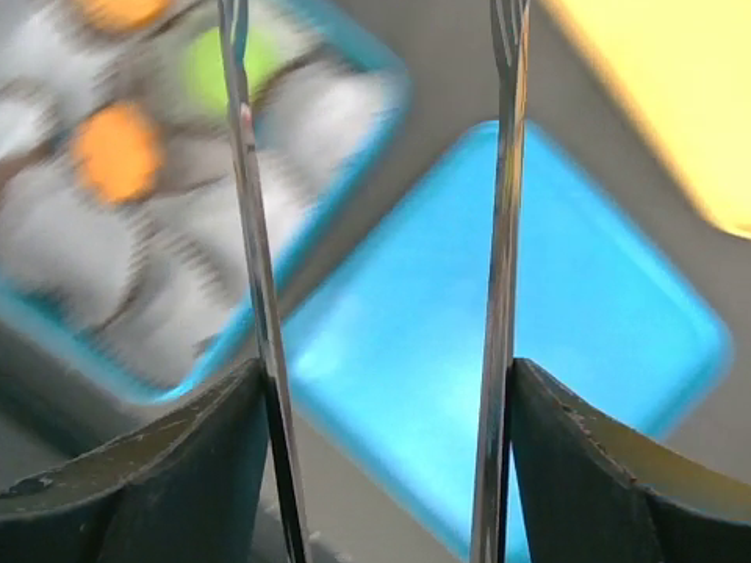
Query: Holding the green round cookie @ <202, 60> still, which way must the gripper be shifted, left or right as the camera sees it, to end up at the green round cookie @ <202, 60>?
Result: Left.
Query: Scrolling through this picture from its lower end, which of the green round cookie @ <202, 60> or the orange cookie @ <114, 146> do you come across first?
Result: The orange cookie.
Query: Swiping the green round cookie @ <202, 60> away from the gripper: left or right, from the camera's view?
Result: Left.
